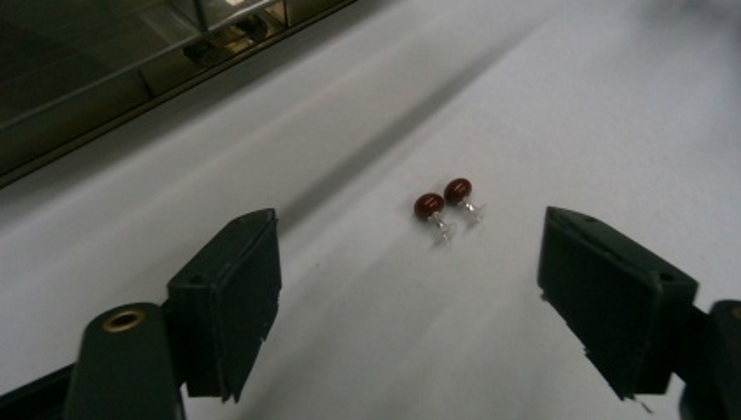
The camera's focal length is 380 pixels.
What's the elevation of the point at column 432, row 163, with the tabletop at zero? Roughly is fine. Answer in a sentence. It's 0 cm up.
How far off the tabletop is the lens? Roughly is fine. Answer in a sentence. The camera is at 13 cm.
